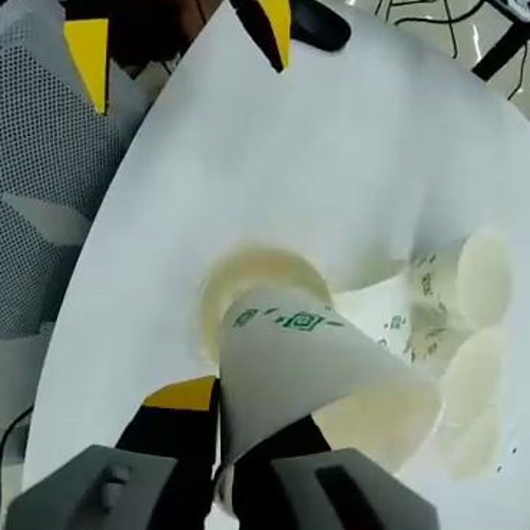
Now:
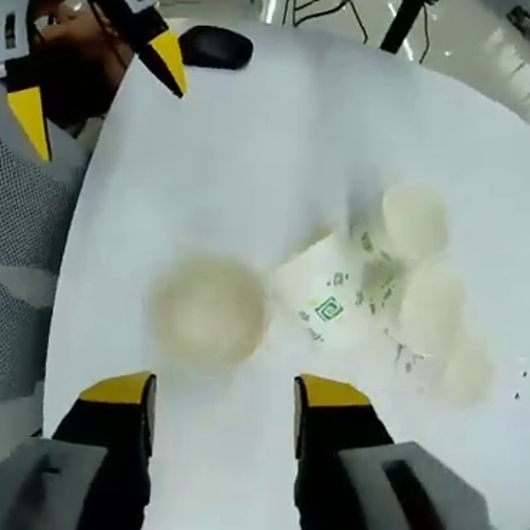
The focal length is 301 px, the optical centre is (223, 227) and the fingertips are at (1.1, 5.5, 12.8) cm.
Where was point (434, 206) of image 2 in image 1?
[505, 267]
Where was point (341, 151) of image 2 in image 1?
[422, 173]
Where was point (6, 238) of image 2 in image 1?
[41, 173]
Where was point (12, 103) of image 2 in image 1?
[67, 32]
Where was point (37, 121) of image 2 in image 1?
[99, 56]
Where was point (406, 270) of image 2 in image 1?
[460, 326]
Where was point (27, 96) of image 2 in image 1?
[92, 27]
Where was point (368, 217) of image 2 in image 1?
[435, 257]
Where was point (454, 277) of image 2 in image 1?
[498, 343]
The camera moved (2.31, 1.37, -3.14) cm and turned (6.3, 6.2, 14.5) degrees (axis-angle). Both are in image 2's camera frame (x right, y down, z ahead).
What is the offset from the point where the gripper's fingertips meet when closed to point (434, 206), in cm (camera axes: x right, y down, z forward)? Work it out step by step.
Same point in image 1: (505, 267)
Lens distortion: too large to triangulate
Estimated depth ≈ 20.2 cm
Right of the camera ≈ 17.2 cm
Down from the camera ≈ -1.7 cm
Offset = (right, down, depth) − fingertips = (17.2, -1.7, 20.2) − (1.1, 5.5, 12.8) = (16.1, -7.2, 7.4) cm
Between the fingers? no
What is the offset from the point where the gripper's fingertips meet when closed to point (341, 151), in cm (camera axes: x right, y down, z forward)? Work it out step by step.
Same point in image 1: (422, 173)
Lens distortion: too large to triangulate
Estimated depth ≈ 30.8 cm
Right of the camera ≈ 13.0 cm
Down from the camera ≈ -8.5 cm
Offset = (right, down, depth) − fingertips = (13.0, -8.5, 30.8) − (1.1, 5.5, 12.8) = (11.9, -14.0, 18.0) cm
Between the fingers? no
